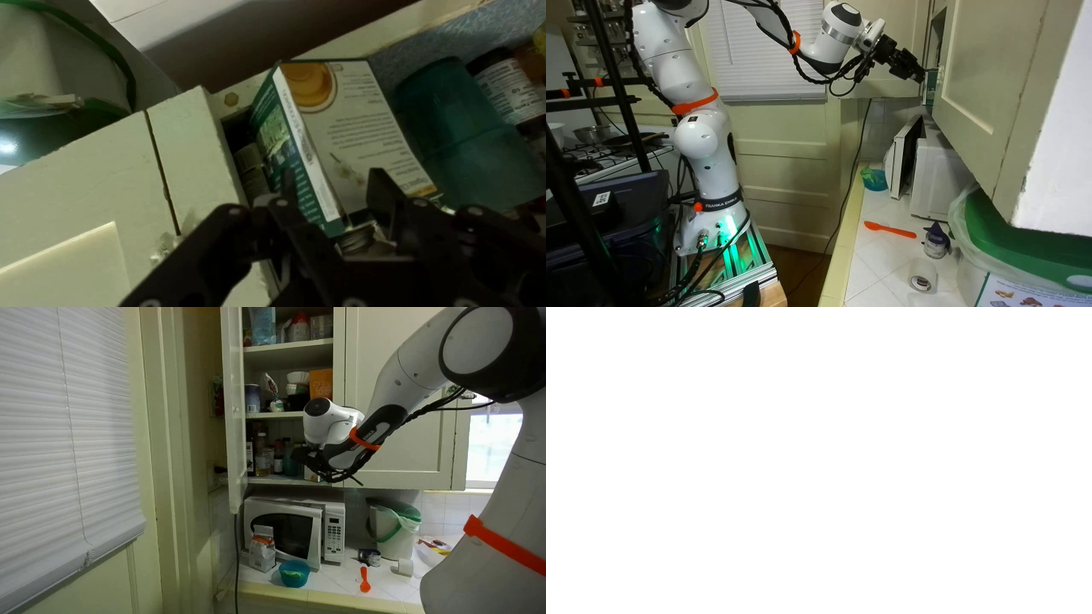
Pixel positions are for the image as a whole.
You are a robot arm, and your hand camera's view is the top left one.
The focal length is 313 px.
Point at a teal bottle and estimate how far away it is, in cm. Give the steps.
Position in the image: (465, 132)
Opposite edges: (424, 66), (507, 211)
Size in pixels = sqrt((507 - 424)^2 + (211 - 66)^2) = 167 px
Actual size: about 14.2 cm
Distance from the camera = focal length * actual size / size in pixels = 313 * 14.2 / 167 = 26.6 cm
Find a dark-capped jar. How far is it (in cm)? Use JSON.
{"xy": [507, 85], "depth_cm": 31.0}
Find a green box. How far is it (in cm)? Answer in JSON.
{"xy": [358, 115], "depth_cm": 20.2}
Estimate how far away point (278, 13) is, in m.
0.303
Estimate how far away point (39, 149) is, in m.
0.417
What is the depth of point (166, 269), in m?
0.088
